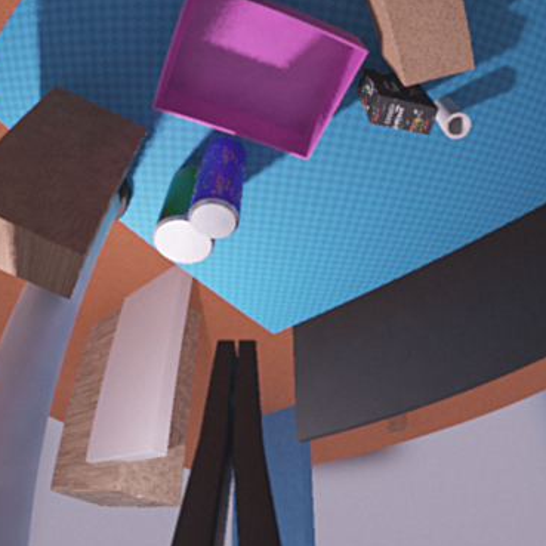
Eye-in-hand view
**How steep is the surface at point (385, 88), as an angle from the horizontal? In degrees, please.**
90

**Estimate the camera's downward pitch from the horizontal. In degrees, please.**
42

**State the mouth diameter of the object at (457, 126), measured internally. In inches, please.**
1.0

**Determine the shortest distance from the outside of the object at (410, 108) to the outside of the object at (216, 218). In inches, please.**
6.0

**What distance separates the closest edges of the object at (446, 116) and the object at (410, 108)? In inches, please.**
1.2

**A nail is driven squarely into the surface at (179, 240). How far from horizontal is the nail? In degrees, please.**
90

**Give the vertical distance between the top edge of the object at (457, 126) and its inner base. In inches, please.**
1.6

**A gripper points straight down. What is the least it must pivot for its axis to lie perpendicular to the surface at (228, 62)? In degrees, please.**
0

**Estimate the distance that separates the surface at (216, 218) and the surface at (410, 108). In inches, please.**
8.7

